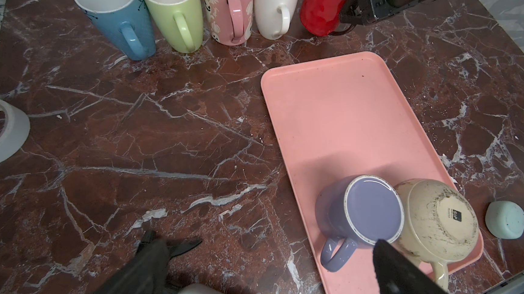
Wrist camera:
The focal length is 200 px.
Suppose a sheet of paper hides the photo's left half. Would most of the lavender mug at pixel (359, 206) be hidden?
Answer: No
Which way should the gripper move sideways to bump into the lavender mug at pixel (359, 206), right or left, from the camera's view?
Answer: Right
